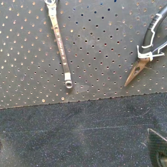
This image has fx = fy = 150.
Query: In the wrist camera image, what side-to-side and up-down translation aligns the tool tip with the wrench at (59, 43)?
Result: You'd go 0.038 m left and 0.008 m up.
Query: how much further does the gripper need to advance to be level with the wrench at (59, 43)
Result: The wrench at (59, 43) is 0.245 m ahead.
